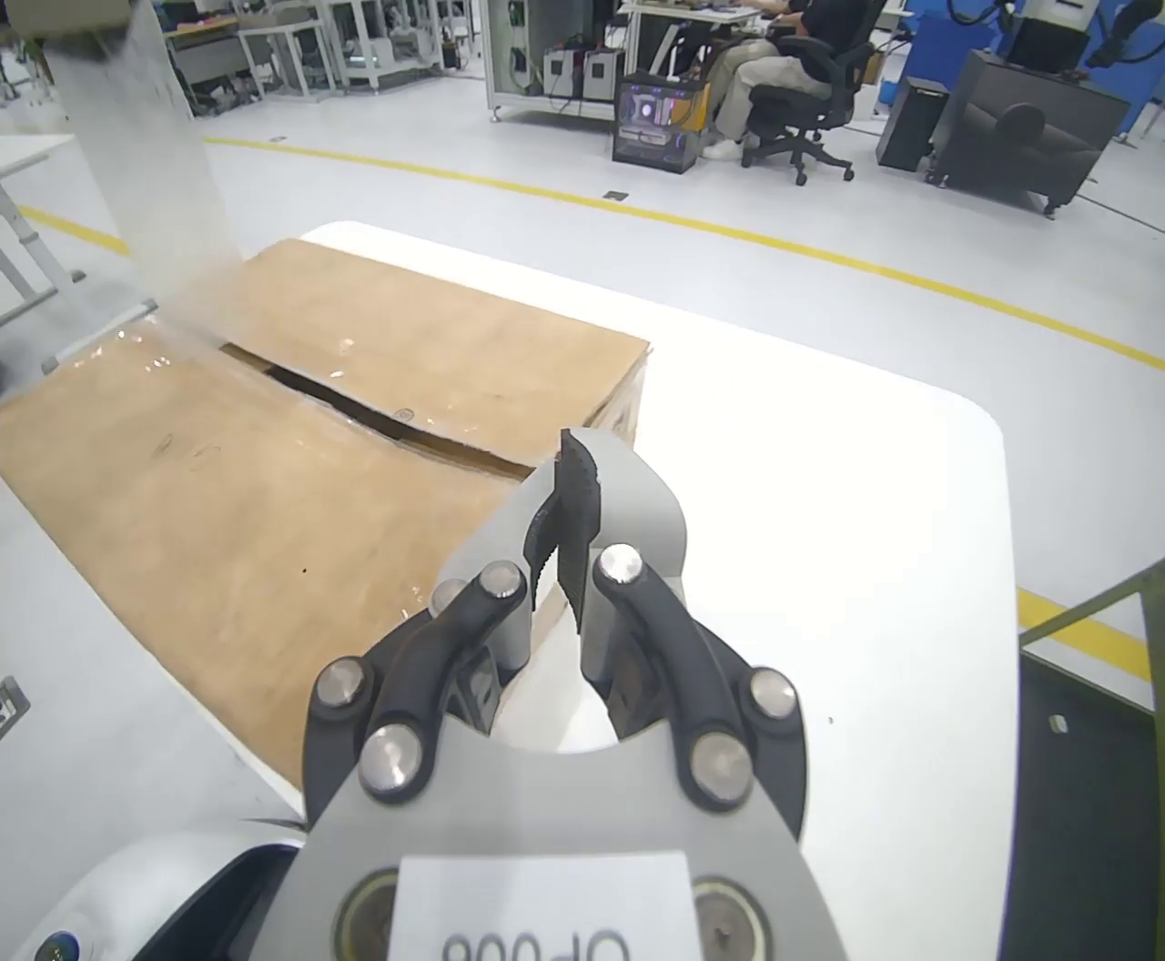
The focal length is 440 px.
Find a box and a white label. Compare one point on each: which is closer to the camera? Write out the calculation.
Box: pixel (257, 535), depth ≈ 17.0 cm
White label: pixel (612, 905), depth ≈ 4.4 cm
Compare the depths: 4.4 < 17.0
Closer: white label
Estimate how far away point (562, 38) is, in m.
2.75
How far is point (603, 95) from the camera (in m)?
2.69
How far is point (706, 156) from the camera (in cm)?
253.3
